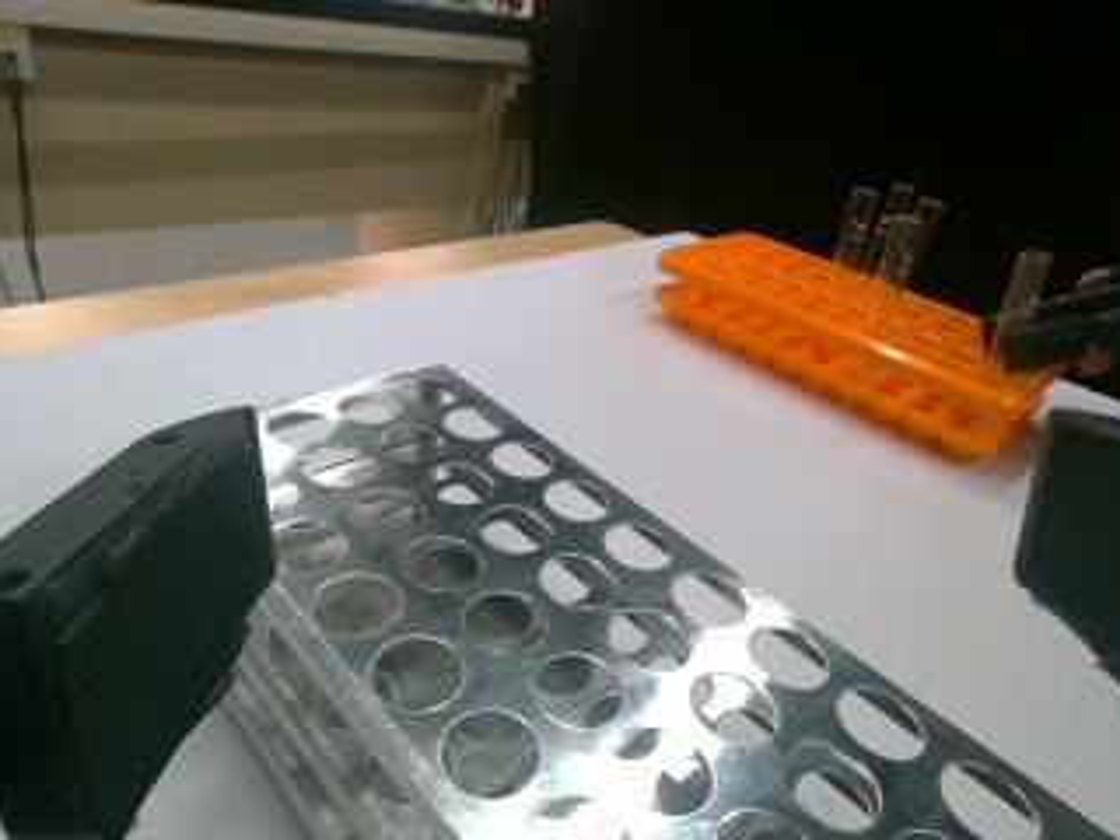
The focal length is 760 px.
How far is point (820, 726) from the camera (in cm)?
15.9
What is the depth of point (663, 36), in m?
1.330
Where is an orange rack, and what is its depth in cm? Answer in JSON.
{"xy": [771, 302], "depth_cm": 47.2}
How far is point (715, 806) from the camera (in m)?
0.138
